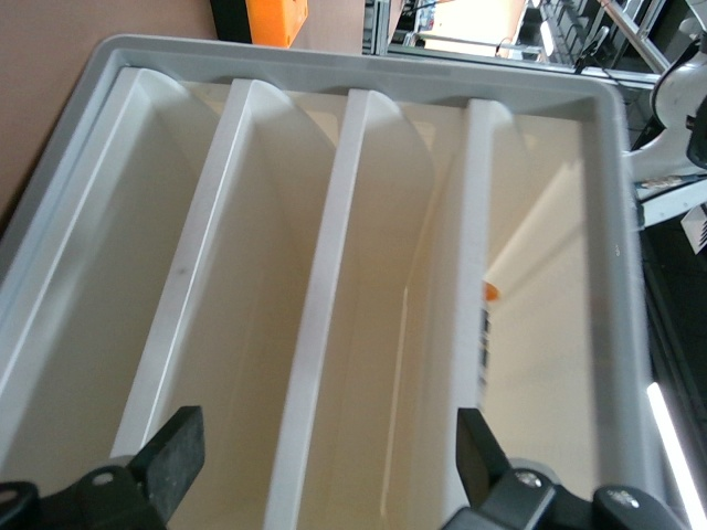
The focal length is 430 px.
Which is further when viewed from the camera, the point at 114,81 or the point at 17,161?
the point at 114,81

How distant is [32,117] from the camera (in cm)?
20.9

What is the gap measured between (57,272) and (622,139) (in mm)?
288

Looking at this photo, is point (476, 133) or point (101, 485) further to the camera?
point (476, 133)

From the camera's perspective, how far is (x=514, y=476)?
4.16 inches

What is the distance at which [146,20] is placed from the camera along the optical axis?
280 millimetres

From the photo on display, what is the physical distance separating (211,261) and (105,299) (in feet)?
0.228

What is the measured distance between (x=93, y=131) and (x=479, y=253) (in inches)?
8.37

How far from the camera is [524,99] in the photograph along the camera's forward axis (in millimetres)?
236

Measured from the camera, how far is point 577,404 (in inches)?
8.01

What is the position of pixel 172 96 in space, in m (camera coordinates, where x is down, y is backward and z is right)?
(-0.105, -0.259, -0.112)

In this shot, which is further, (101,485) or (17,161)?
(17,161)

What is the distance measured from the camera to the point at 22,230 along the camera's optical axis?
0.200 meters

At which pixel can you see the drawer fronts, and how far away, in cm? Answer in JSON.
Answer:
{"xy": [381, 331], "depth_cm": 49.8}

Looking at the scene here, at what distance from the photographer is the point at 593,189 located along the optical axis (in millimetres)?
219

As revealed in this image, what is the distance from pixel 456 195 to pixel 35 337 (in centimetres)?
21.7

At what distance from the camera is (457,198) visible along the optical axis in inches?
8.95

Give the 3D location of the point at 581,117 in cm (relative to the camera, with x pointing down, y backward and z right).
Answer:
(-8.5, -23.8, 12.6)
